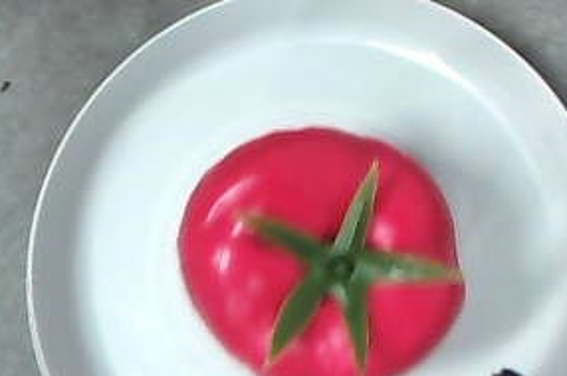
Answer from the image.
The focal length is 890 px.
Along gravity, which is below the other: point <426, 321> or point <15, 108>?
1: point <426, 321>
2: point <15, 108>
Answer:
2: point <15, 108>
